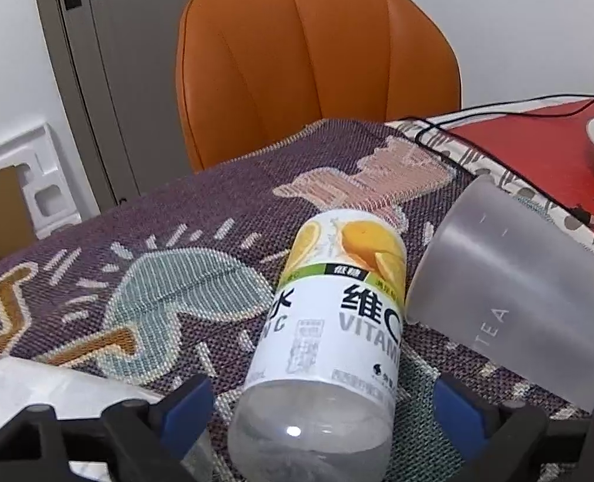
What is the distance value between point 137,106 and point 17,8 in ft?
1.886

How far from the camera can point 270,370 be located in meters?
0.150

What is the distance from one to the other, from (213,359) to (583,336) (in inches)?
7.25

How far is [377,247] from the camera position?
0.198 meters

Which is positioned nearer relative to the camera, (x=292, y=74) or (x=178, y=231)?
(x=178, y=231)

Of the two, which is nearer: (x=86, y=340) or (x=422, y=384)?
(x=422, y=384)

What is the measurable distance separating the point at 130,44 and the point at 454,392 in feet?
4.898

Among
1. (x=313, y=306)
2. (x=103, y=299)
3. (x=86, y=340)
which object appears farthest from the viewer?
(x=103, y=299)

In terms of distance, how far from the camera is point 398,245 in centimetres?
20.8

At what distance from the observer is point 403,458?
0.171 meters

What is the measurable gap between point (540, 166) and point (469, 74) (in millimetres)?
668

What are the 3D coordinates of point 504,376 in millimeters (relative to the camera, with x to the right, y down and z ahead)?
(106, 68, 197)

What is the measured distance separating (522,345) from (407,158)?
0.226 meters

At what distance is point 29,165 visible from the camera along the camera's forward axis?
1275mm

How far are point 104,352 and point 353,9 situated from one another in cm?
63.6

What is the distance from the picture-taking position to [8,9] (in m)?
1.006

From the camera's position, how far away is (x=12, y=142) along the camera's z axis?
1218mm

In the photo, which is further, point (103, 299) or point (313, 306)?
point (103, 299)

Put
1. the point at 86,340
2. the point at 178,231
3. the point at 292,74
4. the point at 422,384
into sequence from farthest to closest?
1. the point at 292,74
2. the point at 178,231
3. the point at 86,340
4. the point at 422,384

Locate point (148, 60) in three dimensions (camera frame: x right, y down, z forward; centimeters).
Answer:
(-51.0, -62.4, 134.5)

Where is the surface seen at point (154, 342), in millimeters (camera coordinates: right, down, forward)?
(-83, 57, 238)

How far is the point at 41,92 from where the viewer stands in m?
1.214

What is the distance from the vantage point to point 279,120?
63.0 cm
